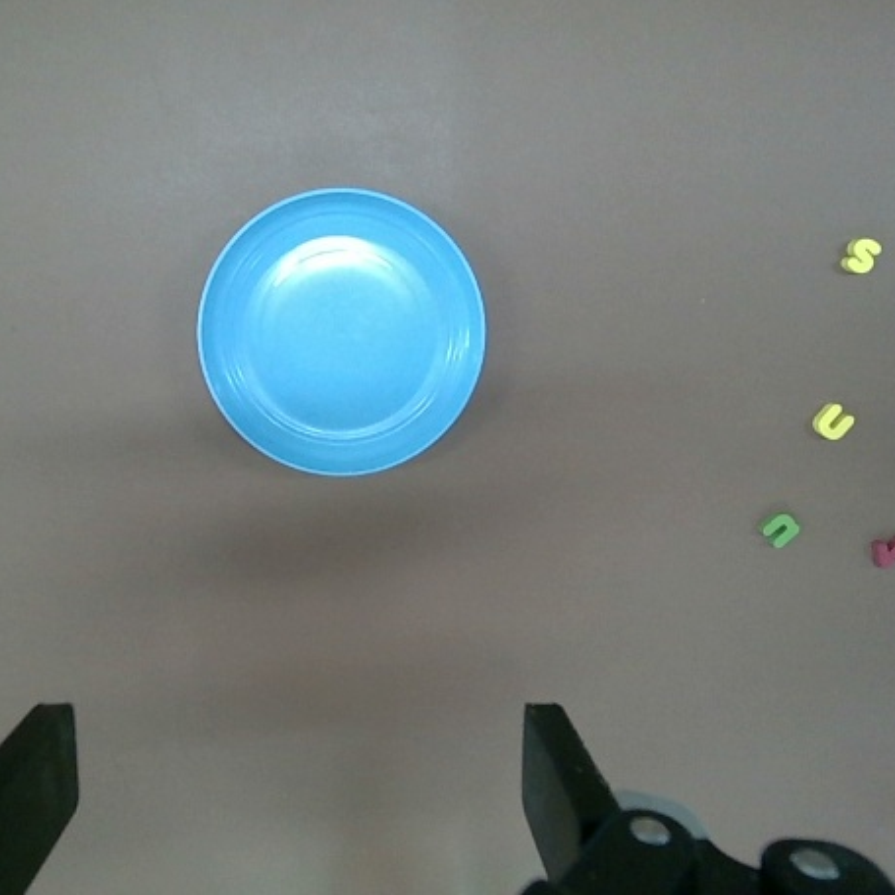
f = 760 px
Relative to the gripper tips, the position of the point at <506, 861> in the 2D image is lower.
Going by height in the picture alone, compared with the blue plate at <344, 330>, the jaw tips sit lower.
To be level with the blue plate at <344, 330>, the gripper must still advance 38.6 centimetres.
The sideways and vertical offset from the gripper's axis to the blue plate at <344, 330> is 0.6 centimetres to the right and 10.1 centimetres up.
